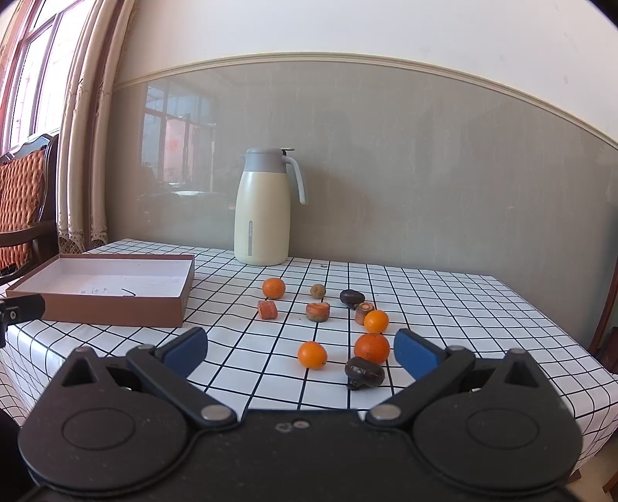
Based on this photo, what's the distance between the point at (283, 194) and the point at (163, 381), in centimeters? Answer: 62.2 centimeters
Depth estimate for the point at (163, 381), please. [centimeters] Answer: 6.6 centimeters
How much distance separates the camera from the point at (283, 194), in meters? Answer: 0.657 meters
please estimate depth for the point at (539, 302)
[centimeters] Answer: 71.4 centimeters
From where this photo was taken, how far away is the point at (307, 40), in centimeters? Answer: 64.8 centimeters
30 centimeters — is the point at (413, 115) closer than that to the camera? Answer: no
